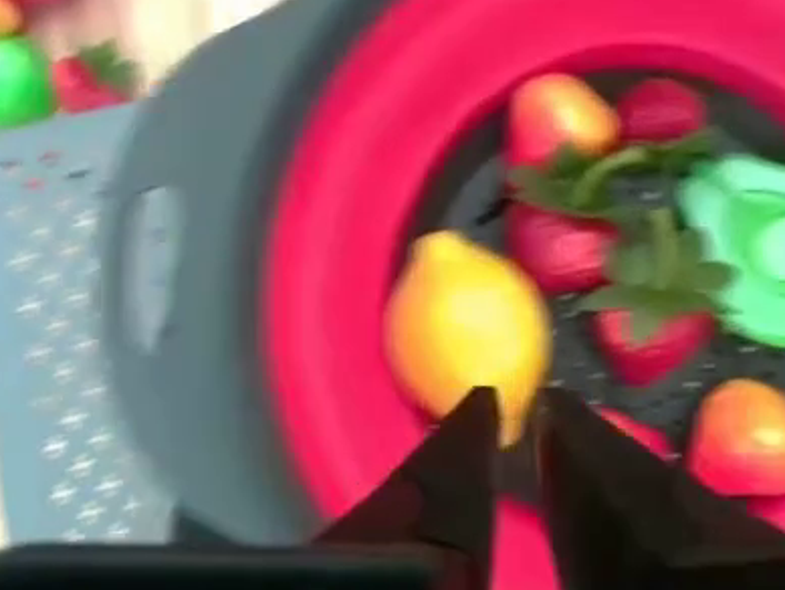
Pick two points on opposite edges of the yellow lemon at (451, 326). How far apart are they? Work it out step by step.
Actual size ≈ 4.6 cm
Edge pixels: (391, 301), (547, 367)
Apparent size = sqrt((547 - 391)^2 + (367 - 301)^2) = 169 px
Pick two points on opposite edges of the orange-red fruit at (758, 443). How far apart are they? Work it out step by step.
Actual size ≈ 3.1 cm
Edge pixels: (758, 382), (758, 496)
Apparent size = 496 - 382 = 114 px
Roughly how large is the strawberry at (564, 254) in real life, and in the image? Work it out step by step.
Actual size ≈ 2.8 cm
Edge pixels: (507, 241), (605, 264)
Apparent size = sqrt((605 - 507)^2 + (264 - 241)^2) = 101 px
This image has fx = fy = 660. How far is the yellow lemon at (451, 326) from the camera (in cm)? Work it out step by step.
Depth = focal length * actual size / apparent size = 660 * 4.6 / 169 = 18.0 cm
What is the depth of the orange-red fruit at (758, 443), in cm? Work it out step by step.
Depth = focal length * actual size / apparent size = 660 * 3.1 / 114 = 17.9 cm
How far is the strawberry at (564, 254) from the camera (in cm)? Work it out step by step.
Depth = focal length * actual size / apparent size = 660 * 2.8 / 101 = 18.3 cm
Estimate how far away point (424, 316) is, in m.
0.174
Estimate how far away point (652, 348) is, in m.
0.178
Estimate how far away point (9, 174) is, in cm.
22.1
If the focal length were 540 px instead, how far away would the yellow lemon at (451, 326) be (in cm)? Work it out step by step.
Depth = focal length * actual size / apparent size = 540 * 4.6 / 169 = 14.7 cm
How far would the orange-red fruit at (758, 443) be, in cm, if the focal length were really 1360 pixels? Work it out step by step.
Depth = focal length * actual size / apparent size = 1360 * 3.1 / 114 = 37.0 cm
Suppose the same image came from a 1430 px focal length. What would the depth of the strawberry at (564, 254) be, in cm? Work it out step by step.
Depth = focal length * actual size / apparent size = 1430 * 2.8 / 101 = 39.6 cm
